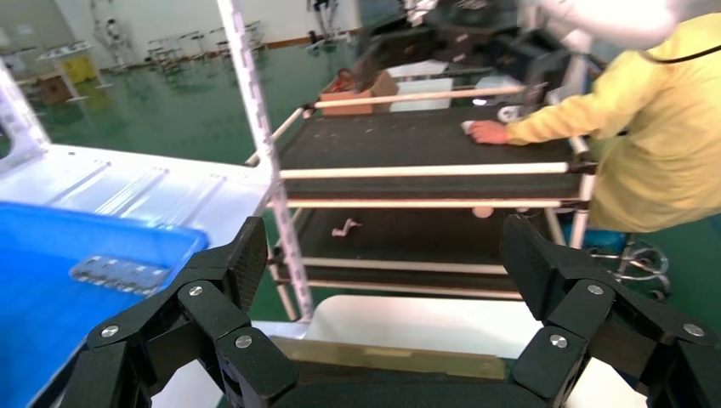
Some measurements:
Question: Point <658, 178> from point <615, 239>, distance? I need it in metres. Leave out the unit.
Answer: 0.577

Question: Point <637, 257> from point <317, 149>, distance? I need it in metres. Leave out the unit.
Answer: 1.684

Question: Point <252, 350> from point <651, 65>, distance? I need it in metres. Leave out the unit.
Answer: 1.504

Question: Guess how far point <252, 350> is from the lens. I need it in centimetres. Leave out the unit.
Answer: 8.3

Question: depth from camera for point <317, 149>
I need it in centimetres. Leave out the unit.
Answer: 139.1

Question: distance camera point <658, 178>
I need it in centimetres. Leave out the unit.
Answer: 127.5

